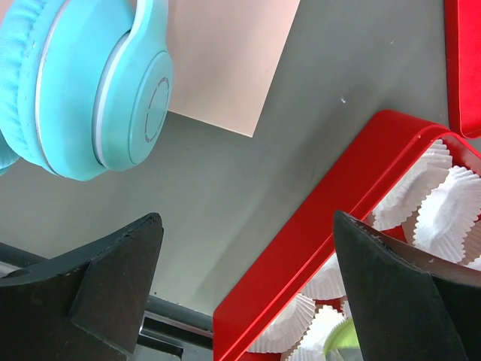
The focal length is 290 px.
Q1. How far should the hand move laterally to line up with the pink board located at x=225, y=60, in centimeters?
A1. 1.4 centimeters to the left.

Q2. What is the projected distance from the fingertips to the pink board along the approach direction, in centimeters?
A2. 9.4 centimeters.

